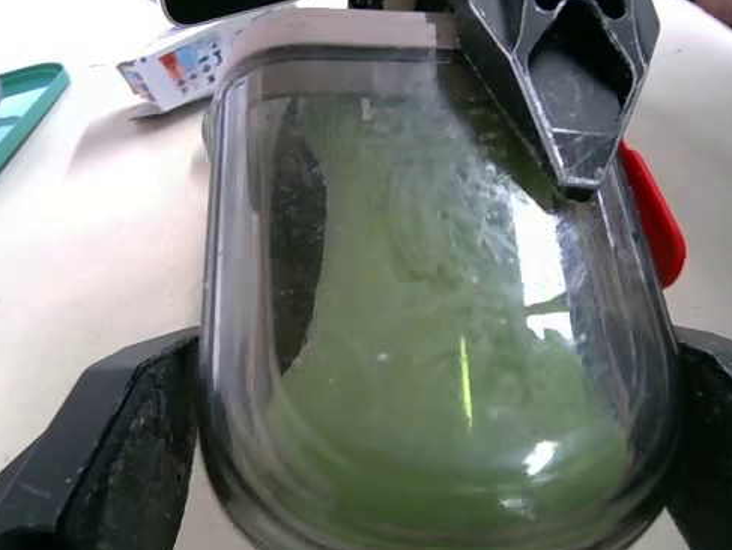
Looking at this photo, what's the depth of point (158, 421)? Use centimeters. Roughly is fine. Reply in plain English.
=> Looking through the camera, point (158, 421) is about 7 cm away.
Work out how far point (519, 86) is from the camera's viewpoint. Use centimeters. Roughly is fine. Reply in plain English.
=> The camera depth at point (519, 86) is 8 cm.
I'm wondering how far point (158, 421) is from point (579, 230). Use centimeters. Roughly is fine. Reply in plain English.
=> The real-world distance between point (579, 230) and point (158, 421) is approximately 6 cm.
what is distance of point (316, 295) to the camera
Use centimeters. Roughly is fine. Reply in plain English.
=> The depth of point (316, 295) is 8 cm.
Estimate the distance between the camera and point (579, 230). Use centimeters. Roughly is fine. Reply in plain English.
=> Relative to the camera, point (579, 230) sits at a depth of 8 cm.
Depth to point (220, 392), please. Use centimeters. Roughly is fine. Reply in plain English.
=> From the viewpoint of this photo, point (220, 392) is 7 cm away.
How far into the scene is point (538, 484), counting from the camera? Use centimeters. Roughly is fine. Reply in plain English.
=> Point (538, 484) lies at roughly 7 cm from the camera.
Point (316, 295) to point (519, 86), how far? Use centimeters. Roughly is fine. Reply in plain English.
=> The direct distance between point (316, 295) and point (519, 86) works out to 4 cm.
